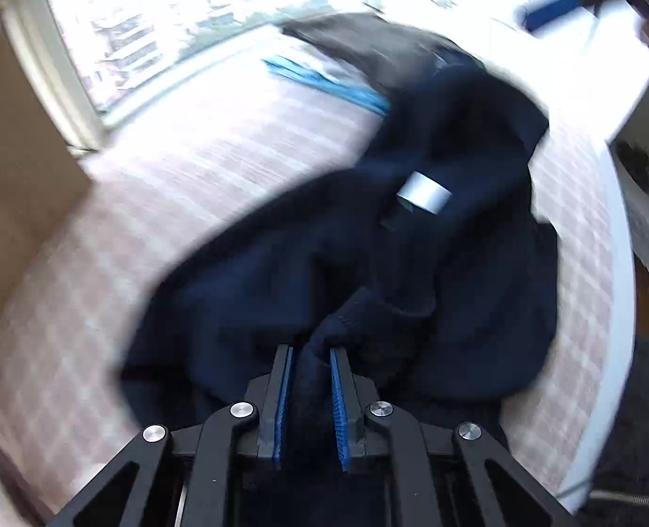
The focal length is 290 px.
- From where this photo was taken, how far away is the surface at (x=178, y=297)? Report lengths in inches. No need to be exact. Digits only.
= 6
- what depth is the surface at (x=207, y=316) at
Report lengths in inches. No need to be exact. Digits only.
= 6
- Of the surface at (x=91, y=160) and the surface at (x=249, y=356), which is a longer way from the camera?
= surface at (x=91, y=160)
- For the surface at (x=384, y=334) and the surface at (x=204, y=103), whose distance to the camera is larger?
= surface at (x=204, y=103)
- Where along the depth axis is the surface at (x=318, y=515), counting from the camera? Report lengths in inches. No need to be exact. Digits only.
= 5
